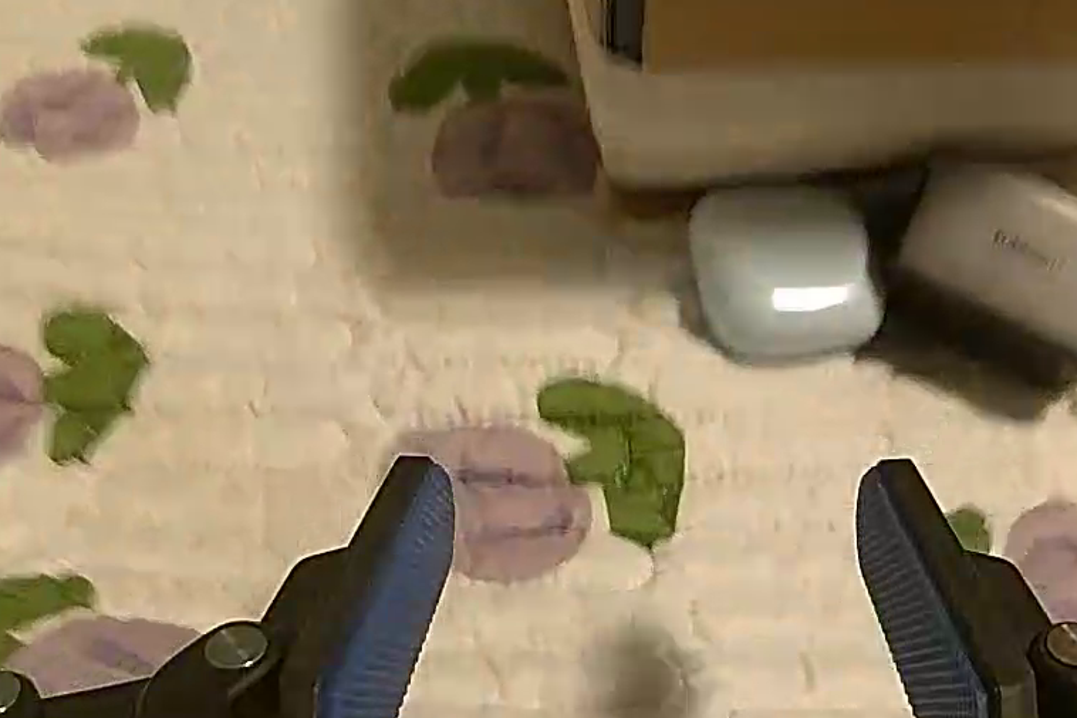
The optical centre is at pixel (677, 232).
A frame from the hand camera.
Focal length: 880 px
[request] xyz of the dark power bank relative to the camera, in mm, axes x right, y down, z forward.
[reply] (92, 4, 201)
